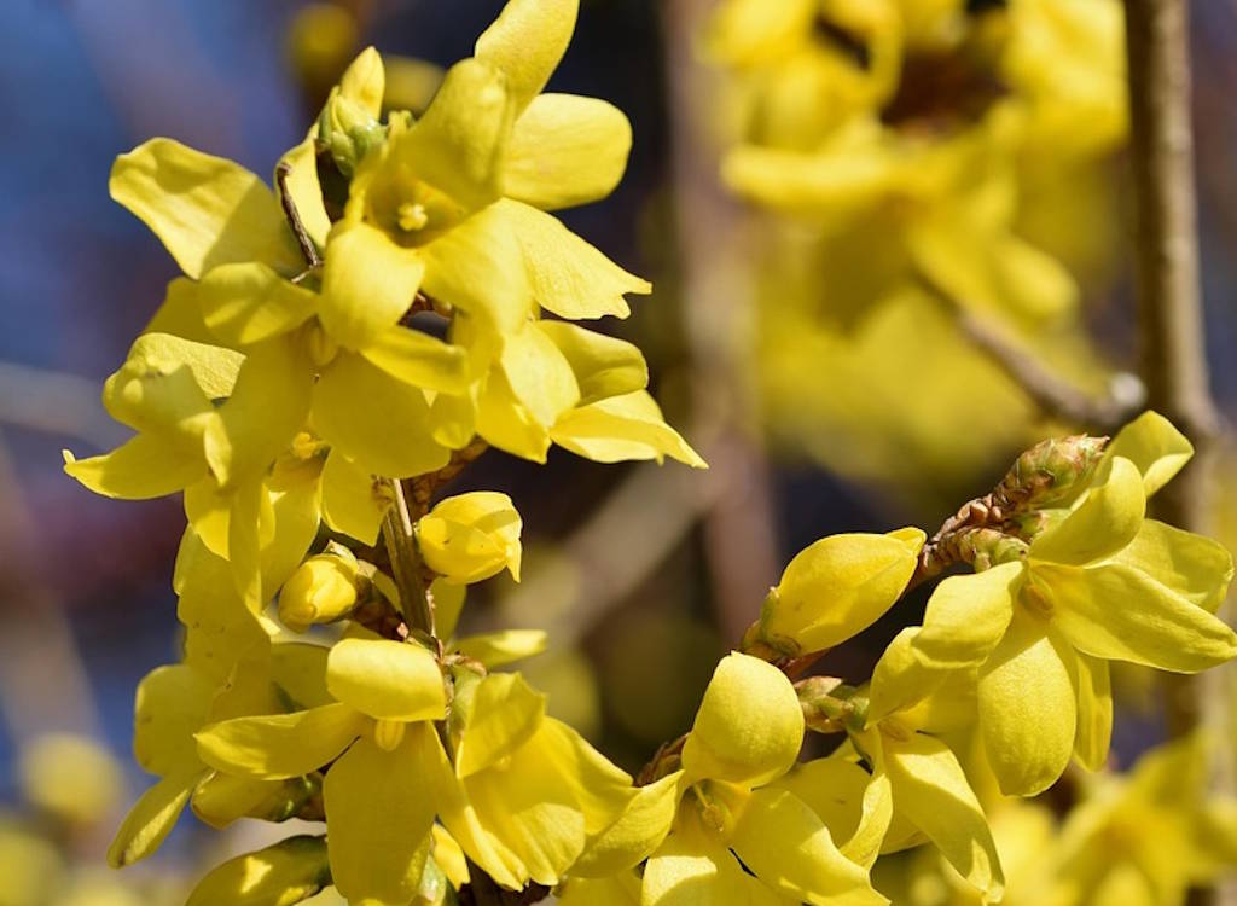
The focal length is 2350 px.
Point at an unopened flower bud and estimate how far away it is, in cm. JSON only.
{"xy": [1050, 472], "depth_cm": 20.0}
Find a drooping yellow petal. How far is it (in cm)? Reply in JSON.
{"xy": [203, 208], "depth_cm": 19.0}
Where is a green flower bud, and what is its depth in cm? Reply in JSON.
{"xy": [348, 132], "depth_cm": 19.1}
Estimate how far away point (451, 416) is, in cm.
18.2
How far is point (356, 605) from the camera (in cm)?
19.8
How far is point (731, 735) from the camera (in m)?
0.19
